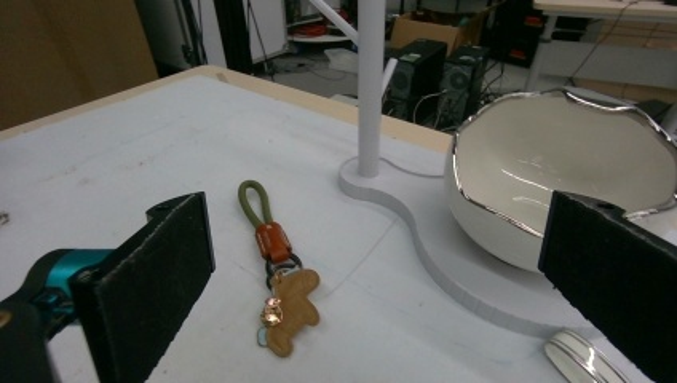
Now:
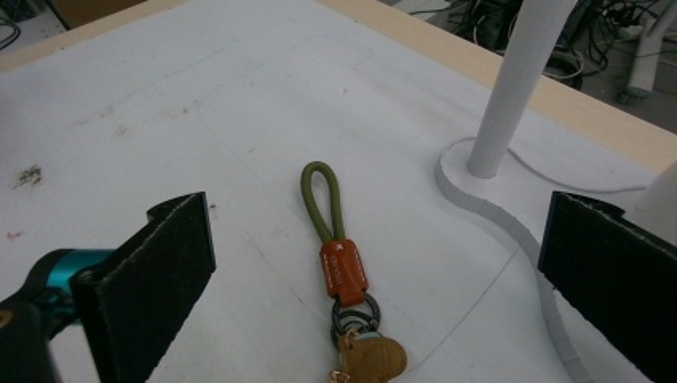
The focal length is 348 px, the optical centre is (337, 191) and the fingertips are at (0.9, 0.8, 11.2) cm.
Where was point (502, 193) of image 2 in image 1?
[383, 184]
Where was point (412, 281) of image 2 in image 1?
[325, 244]
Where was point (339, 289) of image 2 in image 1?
[270, 251]
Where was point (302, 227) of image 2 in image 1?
[241, 224]
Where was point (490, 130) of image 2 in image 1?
[365, 147]
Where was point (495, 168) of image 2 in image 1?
[376, 170]
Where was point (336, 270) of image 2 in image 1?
[267, 240]
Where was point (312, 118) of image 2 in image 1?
[245, 159]
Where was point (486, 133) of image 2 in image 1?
[362, 150]
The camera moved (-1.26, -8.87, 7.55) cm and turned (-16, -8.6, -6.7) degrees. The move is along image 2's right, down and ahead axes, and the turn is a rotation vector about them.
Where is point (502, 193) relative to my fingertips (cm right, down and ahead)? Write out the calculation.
Match in image 1: (383, 184)
Lens distortion: small
With the camera's turn undone = (383, 184) rotated by (16, 8.6, 6.7) degrees = (448, 91)
Shift in y = 91 - 193 = -102 px
Pixels from centre = 91 - 191 = -100 px
Depth = (focal length × move down - pixels from centre × move ahead) / shift = (348 × (-8.87) - (-100) × 7.55) / (-102) = (-3086.76 - (-755)) / (-102) = -2331.76 / (-102) = 22.9 cm
Right of the camera = (x - centre x) × depth / focal length = (502 - 337) × 22.9 / 348 = 10.9 cm
Down from the camera = (y - centre y) × depth / focal length = (193 - 191) × 22.9 / 348 = 0.1 cm
Offset = (right, down, depth) - fingertips = (10.9, 0.1, 22.9) - (0.9, 0.8, 11.2) = (10.0, -0.7, 11.7) cm
Between the fingers? no
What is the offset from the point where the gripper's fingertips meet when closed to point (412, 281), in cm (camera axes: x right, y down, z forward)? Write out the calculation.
Match in image 1: (325, 244)
Lens distortion: small
With the camera's turn undone = (325, 244) rotated by (16, 8.6, 6.7) degrees = (377, 148)
Shift in y = 148 - 281 = -133 px
Pixels from centre = 148 - 191 = -43 px
Depth = (focal length × move down - pixels from centre × move ahead) / shift = (348 × (-8.87) - (-43) × 7.55) / (-133) = (-3086.76 - (-324.65)) / (-133) = -2762.11 / (-133) = 20.8 cm
Right of the camera = (x - centre x) × depth / focal length = (412 - 337) × 20.8 / 348 = 4.5 cm
Down from the camera = (y - centre y) × depth / focal length = (281 - 191) × 20.8 / 348 = 5.4 cm
Offset = (right, down, depth) - fingertips = (4.5, 5.4, 20.8) - (0.9, 0.8, 11.2) = (3.6, 4.6, 9.6) cm
Between the fingers? no
